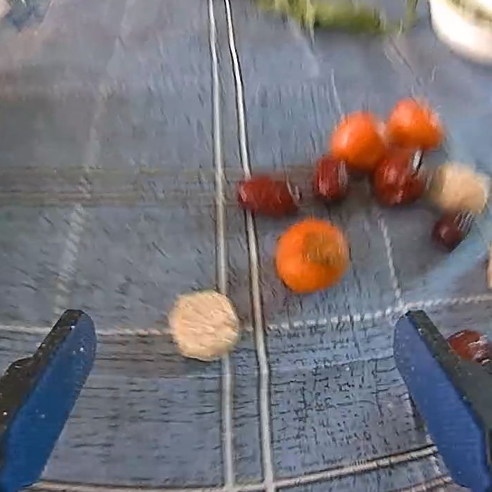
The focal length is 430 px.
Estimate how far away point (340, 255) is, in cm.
18.5
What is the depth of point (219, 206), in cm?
21.6
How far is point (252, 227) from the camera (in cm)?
21.0
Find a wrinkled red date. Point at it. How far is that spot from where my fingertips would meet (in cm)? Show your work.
Where the fingertips would meet: pixel (245, 309), depth ≈ 13.1 cm
Wrinkled red date: pixel (269, 196), depth ≈ 21.1 cm
Forward = object depth - fingertip depth = 21.1 - 13.1 = 8.0 cm
Right of the fingertips ≈ 1.2 cm
Down from the fingertips ≈ -3.5 cm
Total distance = √(forward² + right² + down²) = √(8.0² + 1.2² + (-3.5)²) = 8.8 cm
